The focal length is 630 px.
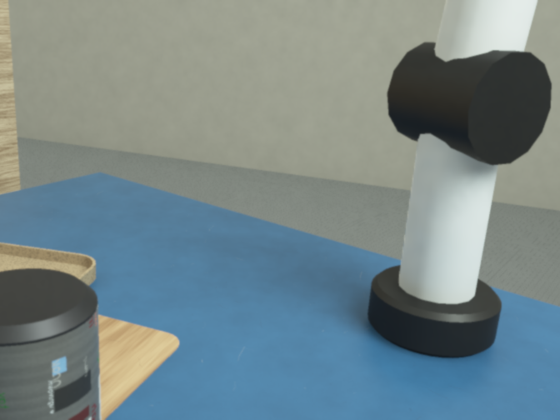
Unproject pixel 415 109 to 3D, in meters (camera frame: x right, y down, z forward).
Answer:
(0.093, -0.069, 0.437)

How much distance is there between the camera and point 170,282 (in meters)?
0.54

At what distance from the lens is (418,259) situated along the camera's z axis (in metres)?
0.46

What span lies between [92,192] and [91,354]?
1.926ft

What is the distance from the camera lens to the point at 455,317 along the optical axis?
44.6 centimetres

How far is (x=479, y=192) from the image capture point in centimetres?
43.9

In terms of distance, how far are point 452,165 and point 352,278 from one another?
0.18 meters

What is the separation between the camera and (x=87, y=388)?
21.8 cm

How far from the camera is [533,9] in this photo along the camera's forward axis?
0.42m

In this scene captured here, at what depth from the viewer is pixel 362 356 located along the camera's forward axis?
451 mm

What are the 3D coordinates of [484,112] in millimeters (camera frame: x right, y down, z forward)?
(128, -61, 401)

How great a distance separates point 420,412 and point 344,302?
150 mm

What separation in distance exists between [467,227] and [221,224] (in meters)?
0.32

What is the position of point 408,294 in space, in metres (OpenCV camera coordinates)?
(0.096, 0.063, 0.472)

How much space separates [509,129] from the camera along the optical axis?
1.366 feet

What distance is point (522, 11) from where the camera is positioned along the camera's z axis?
1.333ft
